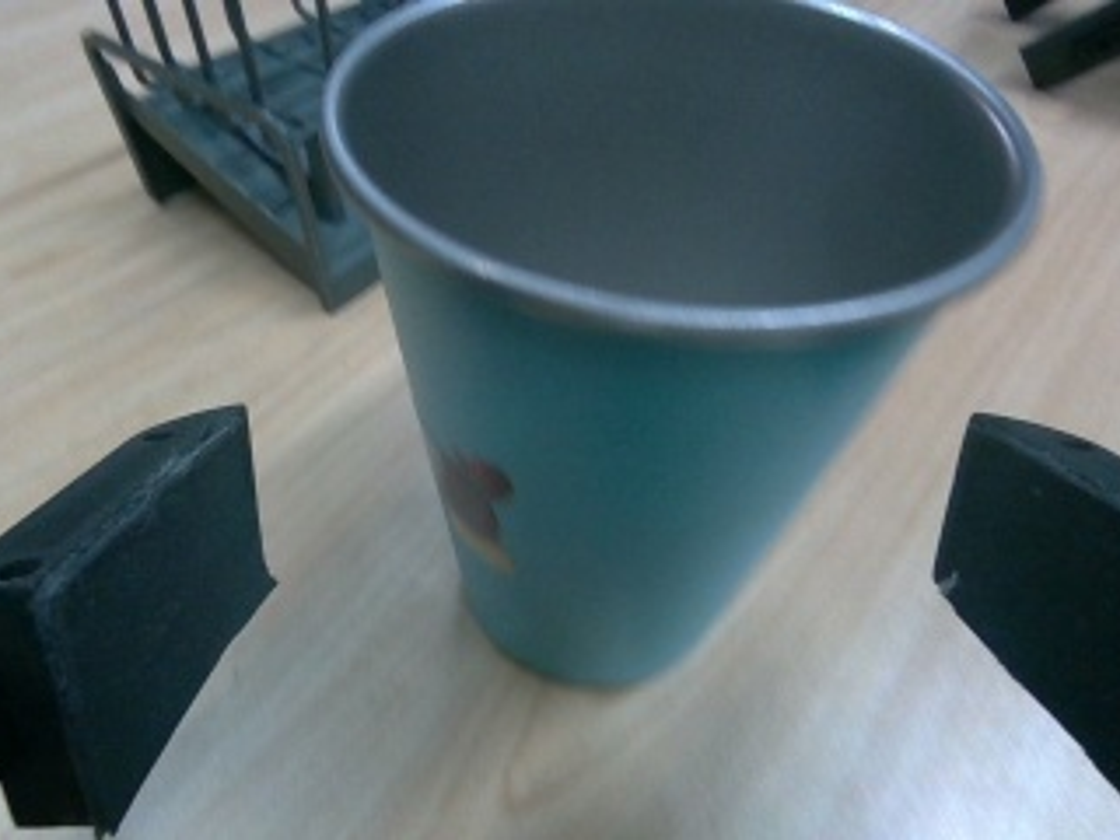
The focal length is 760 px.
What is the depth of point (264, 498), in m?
0.19
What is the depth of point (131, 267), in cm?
24.5
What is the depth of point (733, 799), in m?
0.14
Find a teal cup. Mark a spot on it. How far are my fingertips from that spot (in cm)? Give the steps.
Where the fingertips would meet: pixel (593, 471), depth ~ 11.4 cm
Teal cup: pixel (684, 190), depth ~ 14.1 cm
Forward = object depth - fingertip depth = 14.1 - 11.4 = 2.7 cm
Right of the fingertips ~ 1.9 cm
Down from the fingertips ~ -5.0 cm
Distance = sqrt(forward**2 + right**2 + down**2) = sqrt(2.7**2 + 1.9**2 + (-5.0)**2) = 6.0 cm
